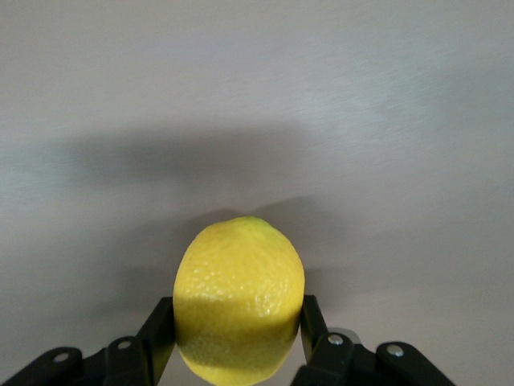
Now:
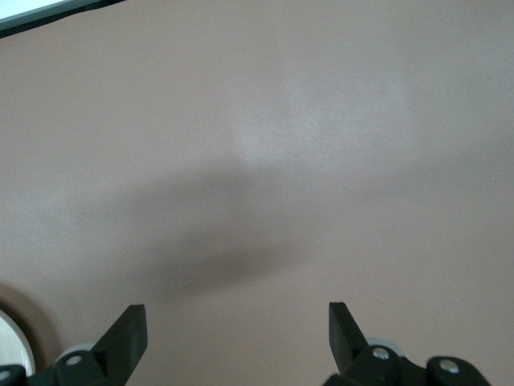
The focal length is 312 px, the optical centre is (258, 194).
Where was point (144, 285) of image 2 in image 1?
[52, 322]
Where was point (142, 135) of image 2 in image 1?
[77, 16]
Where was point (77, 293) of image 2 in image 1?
out of view
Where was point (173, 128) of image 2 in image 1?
[148, 11]
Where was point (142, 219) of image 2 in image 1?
[60, 196]
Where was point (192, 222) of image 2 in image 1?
[160, 217]
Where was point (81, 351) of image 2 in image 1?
on the gripper
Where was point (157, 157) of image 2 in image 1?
[106, 70]
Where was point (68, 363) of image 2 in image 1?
on the gripper
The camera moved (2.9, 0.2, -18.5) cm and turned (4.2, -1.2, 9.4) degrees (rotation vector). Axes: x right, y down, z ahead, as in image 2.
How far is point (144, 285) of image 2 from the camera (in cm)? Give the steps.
Match in image 1: (52, 322)
Lens distortion: small
Without the rotation = (52, 322) rotated by (-4.2, 1.2, -9.4) degrees = (80, 380)
Shift in y = 380 − 285 = 95 px
Pixels from centre = 380 − 194 = 186 px
Depth = (focal length × move down − pixels from centre × move ahead) ÷ shift = (312 × 0.2 − 186 × (-18.5)) ÷ 95 = (62.4 − (-3441)) ÷ 95 = 3503.4 ÷ 95 = 36.9 cm
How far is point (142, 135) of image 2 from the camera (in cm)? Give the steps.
Match in image 1: (77, 16)
Lens distortion: small
Without the rotation = (77, 16) rotated by (-4.2, 1.2, -9.4) degrees = (68, 76)
Shift in x = 68 − 142 = -74 px
Pixels from centre = 68 − 258 = -190 px
Depth = (focal length × move right − pixels from centre × move ahead) ÷ shift = (312 × 2.9 − (-190) × (-18.5)) ÷ (-74) = (904.8 − 3515) ÷ (-74) = -2610.2 ÷ (-74) = 35.3 cm
